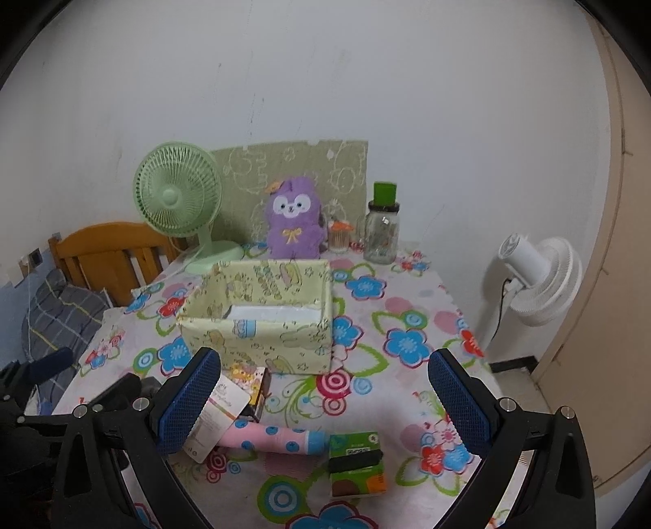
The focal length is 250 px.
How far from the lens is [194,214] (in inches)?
18.44

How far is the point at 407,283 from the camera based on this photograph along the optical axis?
0.518m

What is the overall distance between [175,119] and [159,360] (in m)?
0.651

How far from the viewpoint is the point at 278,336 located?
0.278 meters

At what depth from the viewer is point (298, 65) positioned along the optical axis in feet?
1.521

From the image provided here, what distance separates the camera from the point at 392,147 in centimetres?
57.5

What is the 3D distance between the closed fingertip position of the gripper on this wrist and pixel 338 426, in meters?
0.189

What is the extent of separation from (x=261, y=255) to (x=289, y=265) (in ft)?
0.905

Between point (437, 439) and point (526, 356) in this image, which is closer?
point (437, 439)

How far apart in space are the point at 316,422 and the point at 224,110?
72.5 cm

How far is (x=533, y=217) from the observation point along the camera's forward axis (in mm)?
622

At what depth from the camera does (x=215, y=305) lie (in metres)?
0.382

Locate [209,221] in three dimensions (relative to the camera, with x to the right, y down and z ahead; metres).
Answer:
(-0.255, -0.127, 0.509)

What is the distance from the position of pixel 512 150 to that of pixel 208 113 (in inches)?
35.26

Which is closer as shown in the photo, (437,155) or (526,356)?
(437,155)

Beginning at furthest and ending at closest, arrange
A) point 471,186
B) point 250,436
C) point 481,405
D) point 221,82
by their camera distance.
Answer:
point 471,186, point 221,82, point 250,436, point 481,405

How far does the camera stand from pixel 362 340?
38.2 cm

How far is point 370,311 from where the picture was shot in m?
0.442

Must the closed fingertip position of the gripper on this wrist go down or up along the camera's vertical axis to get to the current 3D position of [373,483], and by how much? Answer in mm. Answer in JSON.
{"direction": "down", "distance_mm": 157}

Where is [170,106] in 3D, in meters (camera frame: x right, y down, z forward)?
(-0.449, -0.507, 0.500)

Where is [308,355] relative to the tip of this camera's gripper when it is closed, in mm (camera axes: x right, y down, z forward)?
(-20, 58, 168)

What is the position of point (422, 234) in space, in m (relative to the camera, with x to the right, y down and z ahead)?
(0.291, -0.130, 0.695)

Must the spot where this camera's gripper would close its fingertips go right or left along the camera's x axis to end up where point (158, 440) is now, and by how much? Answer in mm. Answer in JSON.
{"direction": "left", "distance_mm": 52}

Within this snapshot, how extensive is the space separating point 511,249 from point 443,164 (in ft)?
0.990

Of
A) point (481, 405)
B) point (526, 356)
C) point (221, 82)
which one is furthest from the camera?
point (526, 356)

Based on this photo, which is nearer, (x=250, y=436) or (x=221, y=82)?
(x=250, y=436)

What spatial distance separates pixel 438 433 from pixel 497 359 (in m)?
1.120
